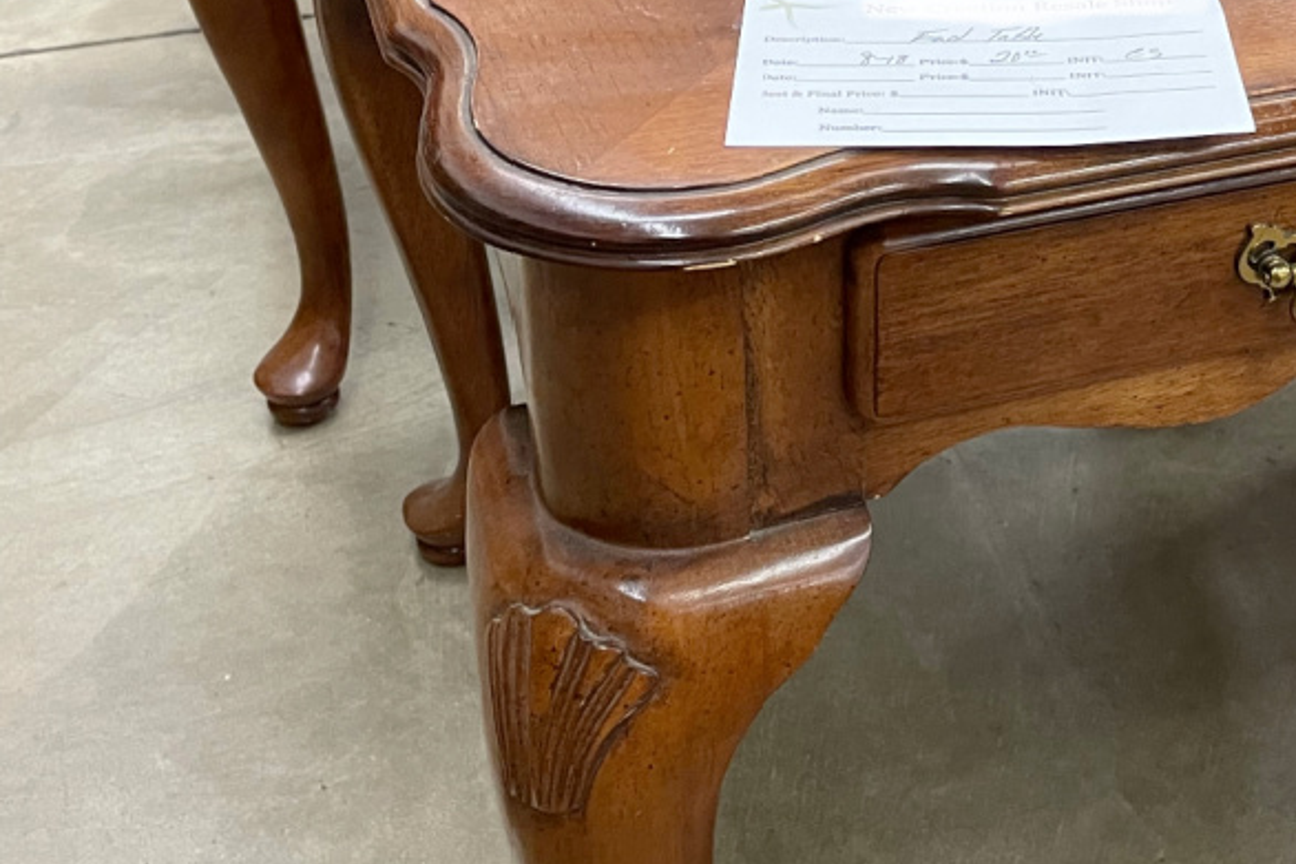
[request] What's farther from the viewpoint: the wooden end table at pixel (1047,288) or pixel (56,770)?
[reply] pixel (56,770)
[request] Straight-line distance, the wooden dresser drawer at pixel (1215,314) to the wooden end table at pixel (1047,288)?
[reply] 0.070 metres
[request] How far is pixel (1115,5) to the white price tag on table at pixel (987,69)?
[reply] 0.068 metres
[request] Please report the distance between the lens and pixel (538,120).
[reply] 1.115 metres
